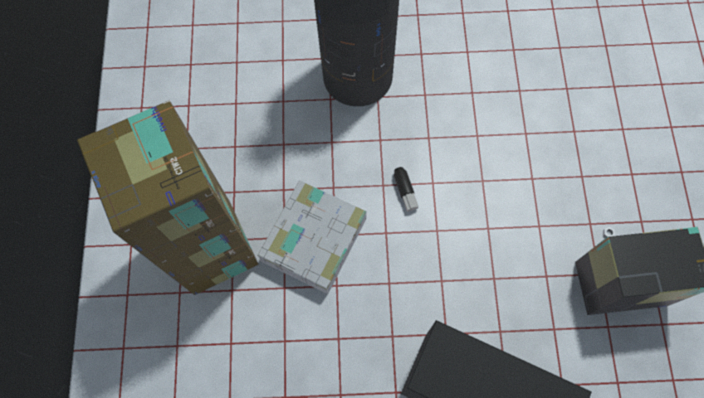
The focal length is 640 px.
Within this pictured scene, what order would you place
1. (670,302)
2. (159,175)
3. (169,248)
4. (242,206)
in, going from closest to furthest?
(159,175)
(169,248)
(670,302)
(242,206)

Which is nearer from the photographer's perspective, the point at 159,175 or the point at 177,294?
the point at 159,175

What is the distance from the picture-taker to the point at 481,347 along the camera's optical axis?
50.6cm

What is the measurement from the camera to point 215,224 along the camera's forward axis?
0.486 metres

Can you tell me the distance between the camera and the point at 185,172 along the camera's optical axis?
0.430 meters

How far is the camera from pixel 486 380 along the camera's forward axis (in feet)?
1.634

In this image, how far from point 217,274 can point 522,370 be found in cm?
28.1

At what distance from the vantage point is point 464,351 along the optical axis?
1.659ft

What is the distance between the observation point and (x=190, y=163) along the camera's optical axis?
0.432 m

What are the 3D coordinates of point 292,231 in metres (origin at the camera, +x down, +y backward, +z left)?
(0.031, -0.611, 0.056)

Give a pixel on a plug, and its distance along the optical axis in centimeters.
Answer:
(405, 188), 63.8 centimeters

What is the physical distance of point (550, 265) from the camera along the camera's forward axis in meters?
0.624

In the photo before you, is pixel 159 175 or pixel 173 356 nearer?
pixel 159 175

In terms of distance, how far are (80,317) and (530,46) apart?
543 millimetres

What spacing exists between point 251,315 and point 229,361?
46 mm

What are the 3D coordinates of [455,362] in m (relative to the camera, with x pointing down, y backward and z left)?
(0.128, -0.503, -0.081)

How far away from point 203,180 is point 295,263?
0.635 feet

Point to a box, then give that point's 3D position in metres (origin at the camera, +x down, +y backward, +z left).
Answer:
[478, 371], at (0.134, -0.500, -0.098)

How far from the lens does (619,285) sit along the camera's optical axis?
527 millimetres
